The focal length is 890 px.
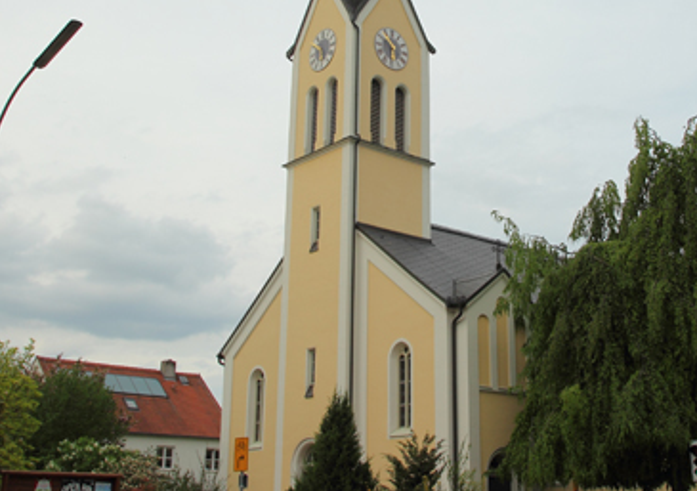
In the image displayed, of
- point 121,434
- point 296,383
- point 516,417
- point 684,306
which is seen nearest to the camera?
point 684,306

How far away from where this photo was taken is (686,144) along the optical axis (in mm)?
22837

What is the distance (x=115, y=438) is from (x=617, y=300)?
29852 millimetres

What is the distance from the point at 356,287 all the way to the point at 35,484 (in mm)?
15471

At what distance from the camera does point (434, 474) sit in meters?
21.4

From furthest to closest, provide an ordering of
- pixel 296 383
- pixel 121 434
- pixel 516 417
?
1. pixel 121 434
2. pixel 296 383
3. pixel 516 417

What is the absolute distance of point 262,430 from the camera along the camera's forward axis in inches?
1286

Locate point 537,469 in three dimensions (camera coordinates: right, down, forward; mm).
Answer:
(4822, 5669, 22630)

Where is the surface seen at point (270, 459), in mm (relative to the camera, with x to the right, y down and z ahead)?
(-2548, 7225, 31493)

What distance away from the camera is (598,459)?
21.5m

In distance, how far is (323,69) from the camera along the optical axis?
3270cm

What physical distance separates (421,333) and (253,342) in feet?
29.0

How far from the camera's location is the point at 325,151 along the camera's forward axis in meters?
31.6

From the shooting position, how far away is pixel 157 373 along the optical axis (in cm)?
6064

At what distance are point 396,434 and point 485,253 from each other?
9559mm

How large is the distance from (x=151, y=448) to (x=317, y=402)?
1017 inches

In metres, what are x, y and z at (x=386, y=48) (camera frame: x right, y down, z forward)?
(1.42, -7.21, 32.52)

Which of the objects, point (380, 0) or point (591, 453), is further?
point (380, 0)

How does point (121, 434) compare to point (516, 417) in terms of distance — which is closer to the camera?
point (516, 417)

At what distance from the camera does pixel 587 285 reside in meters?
23.3

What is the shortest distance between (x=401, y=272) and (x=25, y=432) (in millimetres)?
11347

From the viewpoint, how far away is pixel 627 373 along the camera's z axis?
22.1 m

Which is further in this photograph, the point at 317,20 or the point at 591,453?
the point at 317,20
